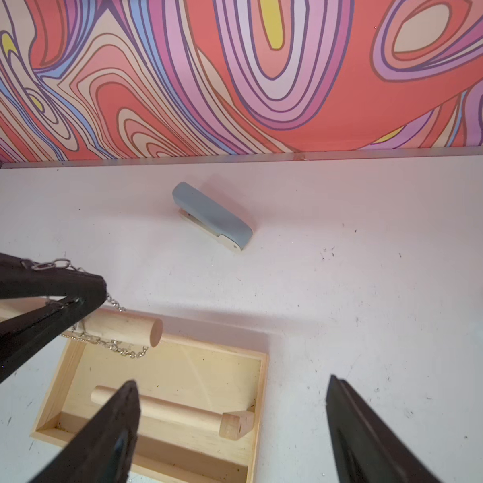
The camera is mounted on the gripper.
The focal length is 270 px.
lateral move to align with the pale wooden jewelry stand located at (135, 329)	left: 7 centimeters
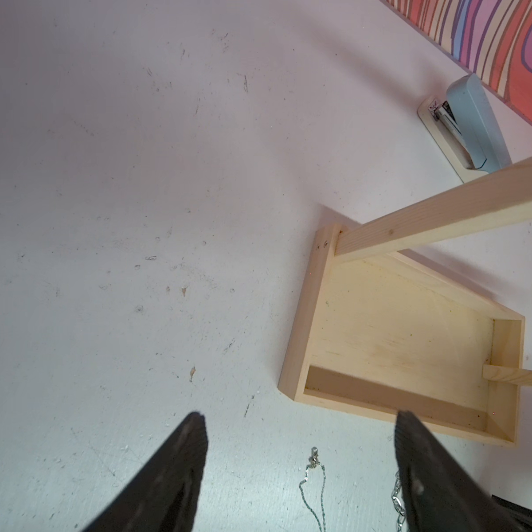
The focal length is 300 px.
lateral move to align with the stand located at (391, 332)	right: 10 centimeters
